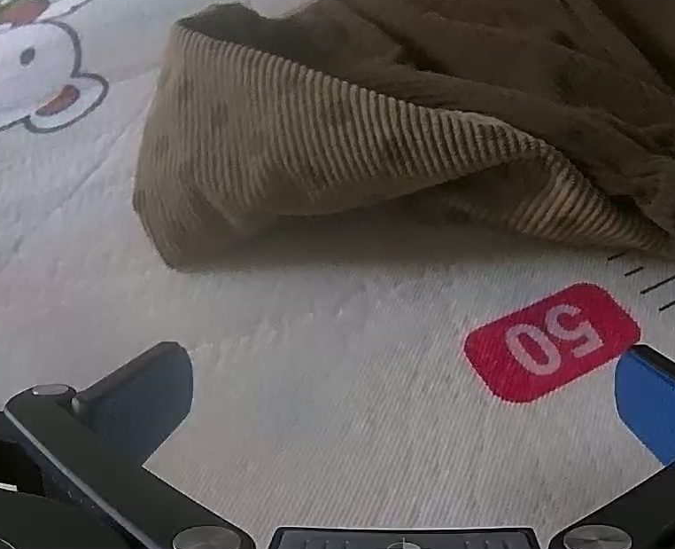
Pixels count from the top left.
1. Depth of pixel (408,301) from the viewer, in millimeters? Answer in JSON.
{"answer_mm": 205}
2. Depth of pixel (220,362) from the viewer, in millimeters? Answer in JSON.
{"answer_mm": 197}
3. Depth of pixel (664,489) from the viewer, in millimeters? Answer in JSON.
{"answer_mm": 69}
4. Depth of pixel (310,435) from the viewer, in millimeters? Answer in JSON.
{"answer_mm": 176}
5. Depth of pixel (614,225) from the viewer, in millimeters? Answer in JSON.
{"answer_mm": 195}
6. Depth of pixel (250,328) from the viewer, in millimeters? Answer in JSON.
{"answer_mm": 206}
